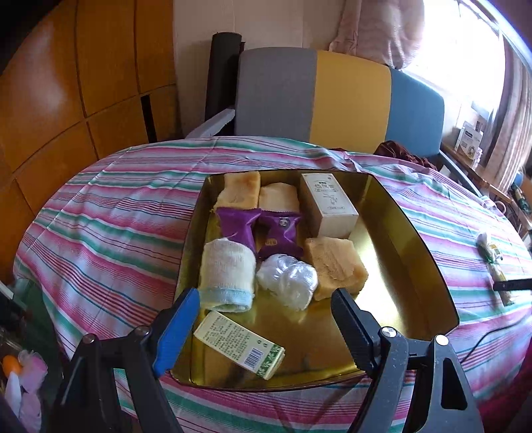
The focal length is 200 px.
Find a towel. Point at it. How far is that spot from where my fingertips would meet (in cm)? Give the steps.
Where the fingertips would meet: at (264, 286), depth ≈ 13.1 cm
Towel: at (226, 287), depth ≈ 17.1 cm
Forward = object depth - fingertip depth = 17.1 - 13.1 = 4.0 cm
Right of the fingertips ≈ -3.3 cm
Down from the fingertips ≈ 1.3 cm
Straight-line distance = √(forward² + right² + down²) = √(4.0² + (-3.3)² + 1.3²) = 5.3 cm
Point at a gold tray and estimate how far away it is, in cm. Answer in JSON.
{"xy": [405, 292], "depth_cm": 20.9}
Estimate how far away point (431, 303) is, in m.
0.172
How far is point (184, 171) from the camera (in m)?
0.405
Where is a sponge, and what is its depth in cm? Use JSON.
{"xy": [336, 262], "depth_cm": 19.8}
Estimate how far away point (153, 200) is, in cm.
33.4
